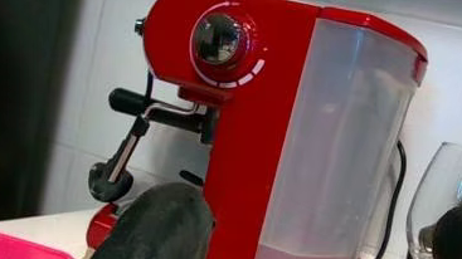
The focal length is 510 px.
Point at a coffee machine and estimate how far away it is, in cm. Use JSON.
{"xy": [273, 143], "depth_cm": 43.8}
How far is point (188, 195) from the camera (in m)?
0.09
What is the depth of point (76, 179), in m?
0.79
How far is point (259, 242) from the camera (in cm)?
44.5
